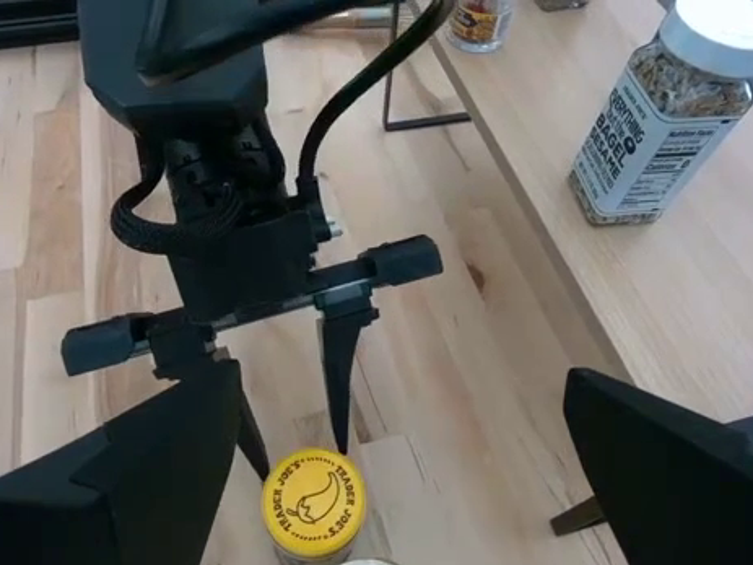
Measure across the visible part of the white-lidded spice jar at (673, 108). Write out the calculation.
True size ~ 5.3 cm
Edge pixels: (626, 69), (716, 144)
Size in pixels = sqrt((716 - 626)**2 + (144 - 69)**2) = 117 px
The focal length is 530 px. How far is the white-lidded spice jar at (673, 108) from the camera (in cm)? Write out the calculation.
Distance = focal length * true size / size in pixels = 530 * 5.3 / 117 = 24.0 cm
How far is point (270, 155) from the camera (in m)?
0.24
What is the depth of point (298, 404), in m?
0.38
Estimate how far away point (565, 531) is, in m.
0.34
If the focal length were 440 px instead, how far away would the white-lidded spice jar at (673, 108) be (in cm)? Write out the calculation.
Distance = focal length * true size / size in pixels = 440 * 5.3 / 117 = 19.9 cm
